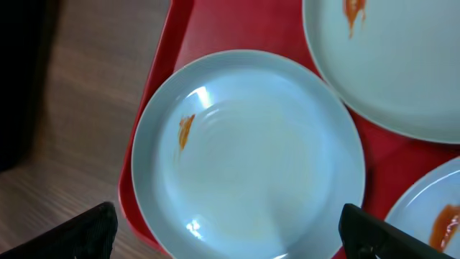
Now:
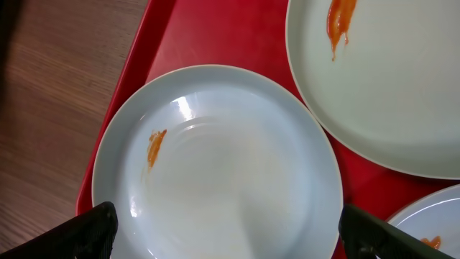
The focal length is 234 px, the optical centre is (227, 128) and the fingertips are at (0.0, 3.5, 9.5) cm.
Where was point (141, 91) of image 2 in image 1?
[170, 81]
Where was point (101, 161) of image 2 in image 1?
[138, 148]
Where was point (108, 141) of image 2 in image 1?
[142, 130]
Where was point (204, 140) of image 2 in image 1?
[229, 122]
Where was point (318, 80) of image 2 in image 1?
[336, 58]
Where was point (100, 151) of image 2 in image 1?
[136, 139]
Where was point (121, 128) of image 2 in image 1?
[153, 117]
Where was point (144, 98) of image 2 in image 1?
[173, 86]
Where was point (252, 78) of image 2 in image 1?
[272, 59]
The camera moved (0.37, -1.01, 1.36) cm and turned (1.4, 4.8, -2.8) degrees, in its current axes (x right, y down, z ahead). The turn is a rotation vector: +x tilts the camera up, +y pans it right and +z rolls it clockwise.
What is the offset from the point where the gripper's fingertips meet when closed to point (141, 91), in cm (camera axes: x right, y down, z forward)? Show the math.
Same point in image 1: (170, 81)
Lens distortion: small
Corrected for the turn = (170, 81) rotated by (-1.4, -4.8, 2.8) degrees = (151, 83)
Parallax in x = 151 - 141 = 10 px
Pixels from centre = 151 - 227 = -76 px
Depth = (focal length * move right - pixels from centre * move ahead) / parallax = (234 * 0.37 - (-76) * 1.36) / 10 = (86.58 - (-103.36)) / 10 = 189.94 / 10 = 19.0 cm
Right of the camera = (x - centre x) * depth / focal length = (141 - 227) * 19.0 / 234 = -7.0 cm
Down from the camera = (y - centre y) * depth / focal length = (91 - 128) * 19.0 / 234 = -3.0 cm
From the fingertips = (right, down, depth) - fingertips = (-7.0, -3.0, 19.0) - (0.0, 3.5, 9.5) = (-7.0, -6.5, 9.5) cm
Between the fingers? no
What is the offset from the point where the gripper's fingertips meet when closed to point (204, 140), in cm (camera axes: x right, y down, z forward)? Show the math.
Same point in image 1: (229, 122)
Lens distortion: small
Corrected for the turn = (229, 122) rotated by (-1.4, -4.8, 2.8) degrees = (210, 127)
Parallax in y = 127 - 140 = -13 px
Pixels from centre = 127 - 128 = -1 px
Depth = (focal length * move down - pixels from centre * move ahead) / parallax = (234 * (-1.01) - (-1) * 1.36) / (-13) = (-236.34 - (-1.36)) / (-13) = -234.98 / (-13) = 18.1 cm
Right of the camera = (x - centre x) * depth / focal length = (204 - 227) * 18.1 / 234 = -1.8 cm
Down from the camera = (y - centre y) * depth / focal length = (140 - 128) * 18.1 / 234 = 0.9 cm
From the fingertips = (right, down, depth) - fingertips = (-1.8, 0.9, 18.1) - (0.0, 3.5, 9.5) = (-1.8, -2.6, 8.6) cm
Between the fingers? no
